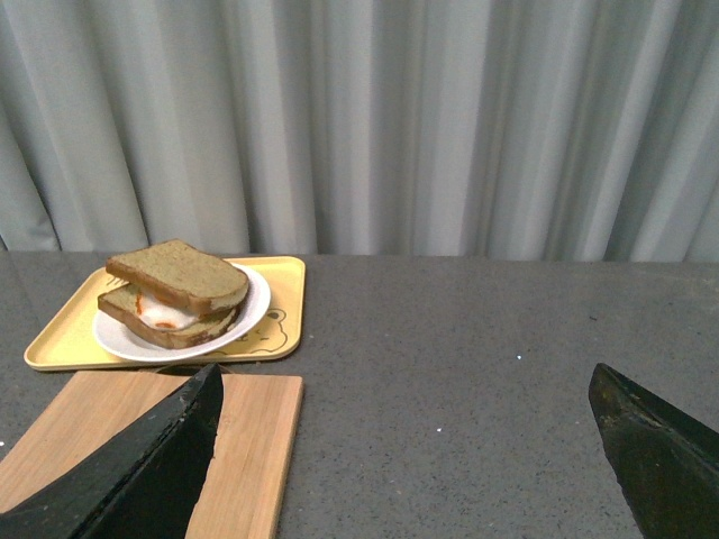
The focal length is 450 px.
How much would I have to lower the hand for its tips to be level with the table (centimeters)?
26.7 centimetres
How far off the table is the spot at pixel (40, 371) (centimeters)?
0.0 centimetres
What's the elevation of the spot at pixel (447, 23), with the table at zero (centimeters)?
33.0 centimetres
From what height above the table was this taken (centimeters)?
33.7 centimetres
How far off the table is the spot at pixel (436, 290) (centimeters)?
0.0 centimetres
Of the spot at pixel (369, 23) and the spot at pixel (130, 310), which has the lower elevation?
the spot at pixel (130, 310)
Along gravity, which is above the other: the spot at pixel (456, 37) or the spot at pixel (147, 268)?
the spot at pixel (456, 37)
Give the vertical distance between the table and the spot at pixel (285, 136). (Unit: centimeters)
18.9 centimetres
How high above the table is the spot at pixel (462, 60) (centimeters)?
28.8 centimetres
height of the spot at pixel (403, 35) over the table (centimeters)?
31.6 centimetres
